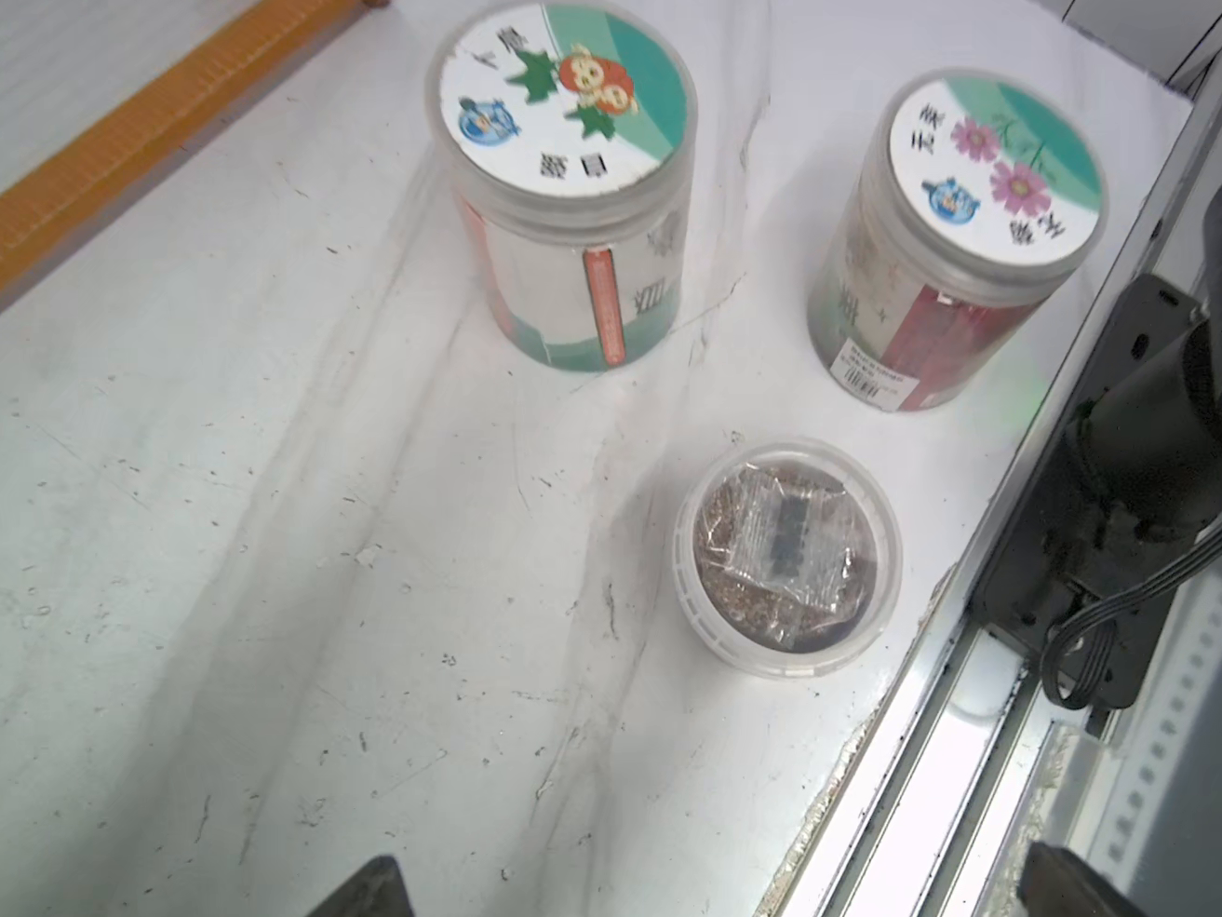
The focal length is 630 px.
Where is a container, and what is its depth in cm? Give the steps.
Location: (558, 90)
Edges: (464, 218), (692, 141)
Size in pixels = √((692 − 464)² + (218 − 141)²) = 241 px
Actual size ≈ 7.2 cm
Distance = focal length × actual size / size in pixels = 630 × 7.2 / 241 = 18.8 cm
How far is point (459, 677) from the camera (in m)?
0.216
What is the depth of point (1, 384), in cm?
22.1
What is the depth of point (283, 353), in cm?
23.9
